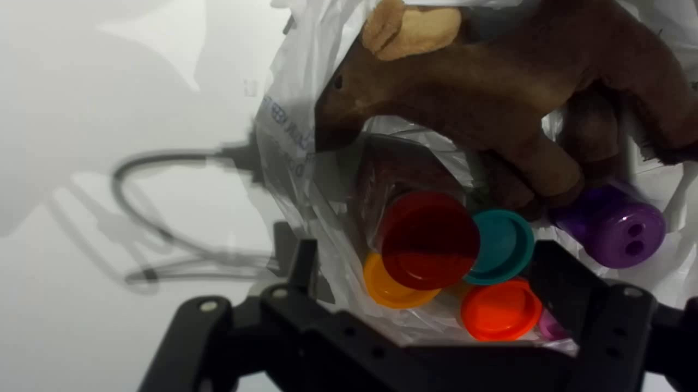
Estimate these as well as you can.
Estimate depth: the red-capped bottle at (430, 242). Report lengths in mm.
168 mm

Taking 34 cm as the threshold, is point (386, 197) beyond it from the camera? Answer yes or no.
No

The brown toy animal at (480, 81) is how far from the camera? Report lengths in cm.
19.2 cm

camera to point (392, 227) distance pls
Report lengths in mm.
164 mm

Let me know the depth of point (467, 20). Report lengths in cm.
19.9 cm

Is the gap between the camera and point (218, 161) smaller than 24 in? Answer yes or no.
Yes

